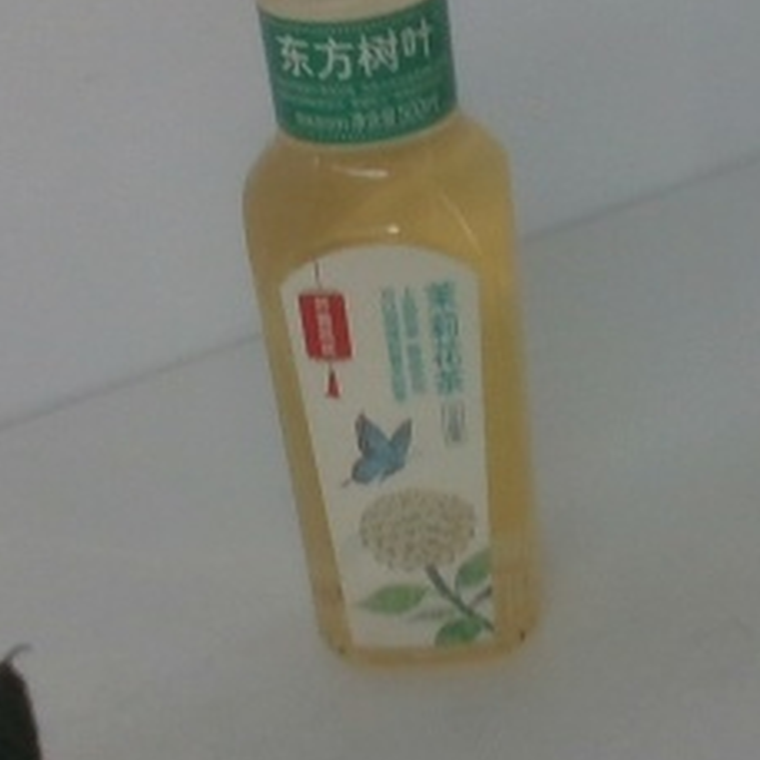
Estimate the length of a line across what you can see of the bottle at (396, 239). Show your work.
True span ≈ 5.8 cm
Edge pixels: (249, 256), (513, 227)
Apparent span = sqrt((513 - 249)^2 + (256 - 227)^2) = 266 px
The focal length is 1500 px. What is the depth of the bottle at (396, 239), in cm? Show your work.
Distance = focal length * true span / apparent span = 1500 * 5.8 / 266 = 32.7 cm
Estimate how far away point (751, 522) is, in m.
0.429
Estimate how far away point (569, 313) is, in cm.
52.9
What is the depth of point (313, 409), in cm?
33.7
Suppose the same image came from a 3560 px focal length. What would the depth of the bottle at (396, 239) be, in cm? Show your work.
Distance = focal length * true span / apparent span = 3560 * 5.8 / 266 = 77.6 cm
